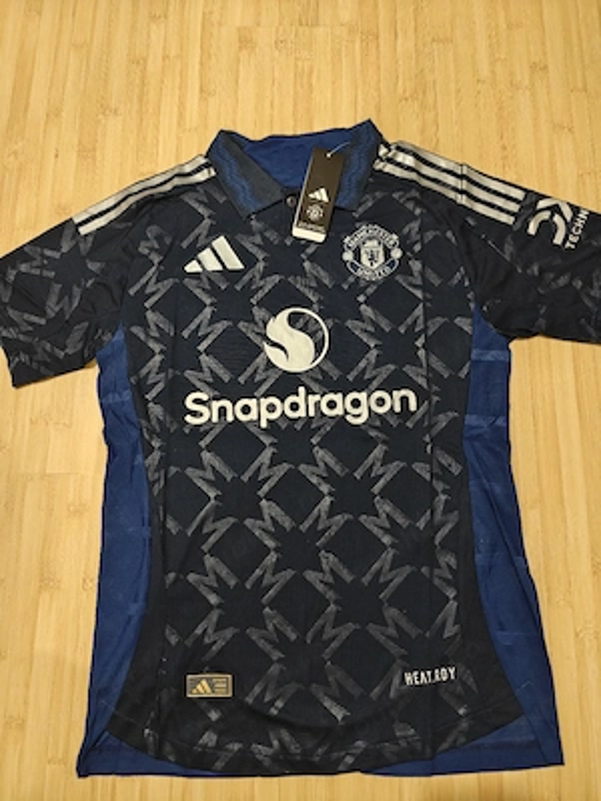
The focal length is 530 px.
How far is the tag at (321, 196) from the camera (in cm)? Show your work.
Edge pixels: (329, 150), (307, 240)
Real span ≈ 11.5 cm
Span in the image = √((329 - 307)² + (240 - 150)²) = 93 px
Distance from the camera = focal length · real span / span in the image = 530 · 11.5 / 93 = 65.5 cm
